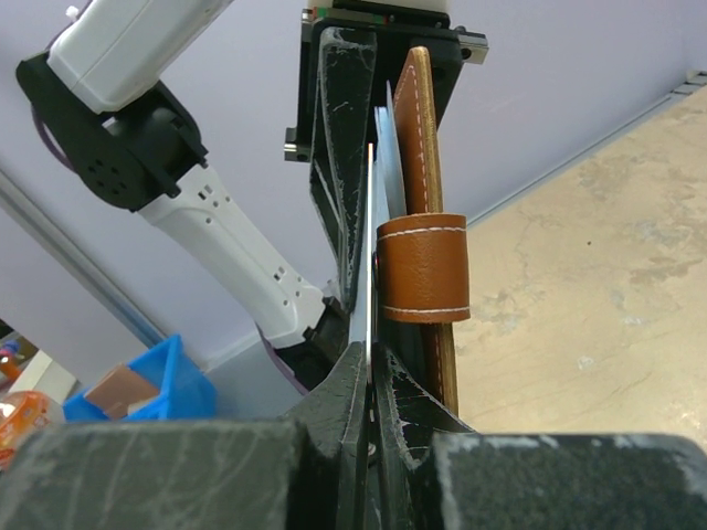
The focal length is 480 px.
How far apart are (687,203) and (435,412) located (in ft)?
2.108

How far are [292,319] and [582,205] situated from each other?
460 millimetres

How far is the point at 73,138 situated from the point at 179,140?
3.10 inches

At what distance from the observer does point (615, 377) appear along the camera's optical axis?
17.77 inches

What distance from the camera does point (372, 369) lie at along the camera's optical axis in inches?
4.55

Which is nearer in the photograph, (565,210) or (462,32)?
(462,32)

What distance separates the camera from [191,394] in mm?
679

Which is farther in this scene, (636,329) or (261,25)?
(261,25)

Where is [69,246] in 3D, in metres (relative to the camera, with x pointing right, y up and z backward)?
(-0.404, 0.026, -0.700)

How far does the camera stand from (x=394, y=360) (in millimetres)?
121

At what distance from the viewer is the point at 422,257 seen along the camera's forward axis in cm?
11.2

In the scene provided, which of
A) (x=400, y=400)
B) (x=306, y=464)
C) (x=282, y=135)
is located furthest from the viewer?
(x=282, y=135)

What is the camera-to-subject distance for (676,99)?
789mm

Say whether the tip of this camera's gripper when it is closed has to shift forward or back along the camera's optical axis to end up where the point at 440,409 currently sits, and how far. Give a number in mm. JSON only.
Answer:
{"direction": "back", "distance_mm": 59}

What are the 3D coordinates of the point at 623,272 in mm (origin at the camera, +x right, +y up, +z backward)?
(318, -9, -545)

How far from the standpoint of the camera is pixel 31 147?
656 mm

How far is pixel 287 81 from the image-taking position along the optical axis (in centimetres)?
69.5

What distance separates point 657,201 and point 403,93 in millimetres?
611

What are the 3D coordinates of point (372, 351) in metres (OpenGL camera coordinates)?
(0.005, -0.023, -0.129)

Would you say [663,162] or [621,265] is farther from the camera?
[663,162]

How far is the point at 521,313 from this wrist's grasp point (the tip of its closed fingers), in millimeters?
476

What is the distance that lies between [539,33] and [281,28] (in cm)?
40.6

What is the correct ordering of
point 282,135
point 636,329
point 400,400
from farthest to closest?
point 282,135
point 636,329
point 400,400

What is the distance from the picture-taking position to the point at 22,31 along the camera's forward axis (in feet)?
1.967

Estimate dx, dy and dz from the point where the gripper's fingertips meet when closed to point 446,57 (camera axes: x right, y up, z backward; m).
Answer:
(0.031, 0.110, -0.041)

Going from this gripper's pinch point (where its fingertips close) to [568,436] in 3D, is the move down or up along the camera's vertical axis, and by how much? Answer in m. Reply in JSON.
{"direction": "up", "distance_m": 0.016}

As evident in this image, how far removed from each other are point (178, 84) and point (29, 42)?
17.2cm
